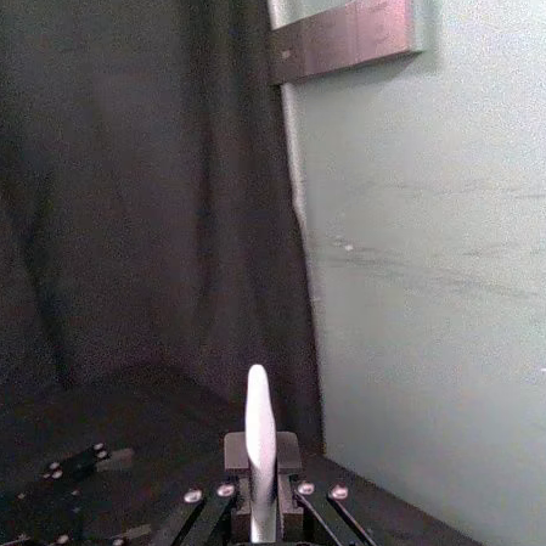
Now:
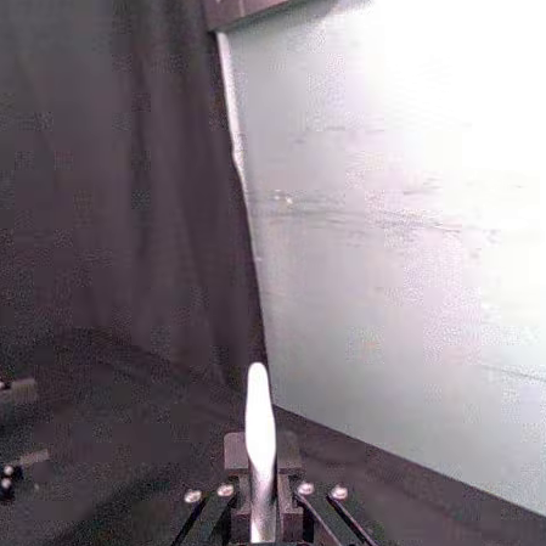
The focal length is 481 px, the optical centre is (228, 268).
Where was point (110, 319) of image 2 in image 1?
[173, 352]
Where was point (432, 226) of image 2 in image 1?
[493, 288]
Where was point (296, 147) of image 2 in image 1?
[357, 199]
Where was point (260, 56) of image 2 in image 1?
[325, 110]
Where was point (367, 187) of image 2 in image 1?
[428, 244]
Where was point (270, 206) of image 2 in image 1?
[329, 251]
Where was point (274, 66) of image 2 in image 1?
[338, 121]
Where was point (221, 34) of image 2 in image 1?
[286, 87]
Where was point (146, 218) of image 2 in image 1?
[210, 259]
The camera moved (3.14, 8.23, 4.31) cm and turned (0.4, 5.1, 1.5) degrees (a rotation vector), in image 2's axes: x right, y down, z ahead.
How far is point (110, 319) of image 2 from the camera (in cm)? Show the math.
Match in image 1: (173, 352)
Lens distortion: small
Corrected for the turn = (173, 352) rotated by (-0.4, -5.1, -1.5) degrees = (131, 359)
Shift in y = 359 - 319 = 40 px
Pixels from centre = 359 - 268 = 91 px
Depth = (focal length * move down - pixels from centre * move ahead) / shift = (481 * 8.23 - 91 * 4.31) / 40 = (3958.63 - 392.21) / 40 = 3566.42 / 40 = 89.2 cm
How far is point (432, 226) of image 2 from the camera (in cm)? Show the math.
Match in image 1: (493, 288)
Lens distortion: small
Corrected for the turn = (493, 288) rotated by (-0.4, -5.1, -1.5) degrees = (440, 284)
Shift in y = 284 - 226 = 58 px
Pixels from centre = 284 - 268 = 16 px
Depth = (focal length * move down - pixels from centre * move ahead) / shift = (481 * 8.23 - 16 * 4.31) / 58 = (3958.63 - 68.96) / 58 = 3889.67 / 58 = 67.1 cm
